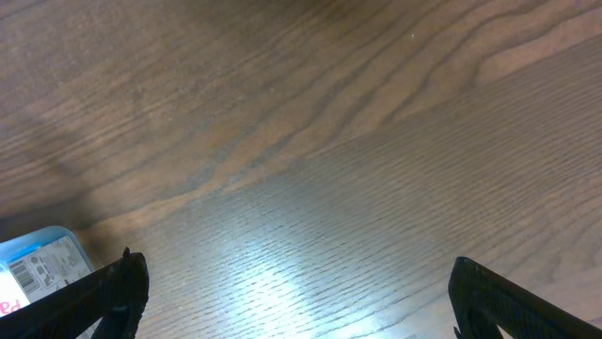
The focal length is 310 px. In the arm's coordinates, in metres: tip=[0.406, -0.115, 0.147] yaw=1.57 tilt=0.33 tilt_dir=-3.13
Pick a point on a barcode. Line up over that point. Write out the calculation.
Barcode: at (22, 274)
Where the gripper would land: (300, 191)
Gap right in the image ~ -0.188 m
Gap up in the image ~ -0.049 m
Image right, in the arm's axes = (cos(yaw), sin(yaw)) = (cos(1.57), sin(1.57)) = (0.001, 1.000)
Image up, in the arm's axes = (-sin(yaw), cos(yaw)) = (-1.000, 0.001)
Move = gap right * image right + gap up * image up = -0.188 * (0.001, 1.000) + (-0.049) * (-1.000, 0.001) = (0.049, -0.188) m
New position = tip + move = (0.406, -0.115) + (0.049, -0.188) = (0.455, -0.303) m
Length of the move = sqrt(0.049**2 + (-0.188)**2) = 0.194 m
Lined up before the move (within 0.02 m)? 0.194 >= 0.02, so no
